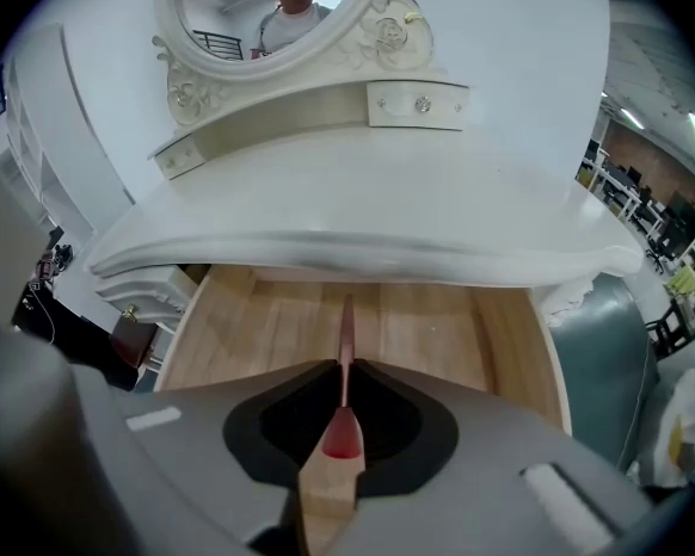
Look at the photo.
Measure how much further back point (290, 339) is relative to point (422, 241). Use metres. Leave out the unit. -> 0.114
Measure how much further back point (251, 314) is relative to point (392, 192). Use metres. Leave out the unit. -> 0.106
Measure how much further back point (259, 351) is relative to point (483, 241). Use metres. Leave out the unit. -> 0.111
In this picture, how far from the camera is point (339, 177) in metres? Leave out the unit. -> 0.144
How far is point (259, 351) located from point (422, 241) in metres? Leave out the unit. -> 0.209
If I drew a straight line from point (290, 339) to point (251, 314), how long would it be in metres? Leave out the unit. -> 0.071
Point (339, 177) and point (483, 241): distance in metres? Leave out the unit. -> 0.121
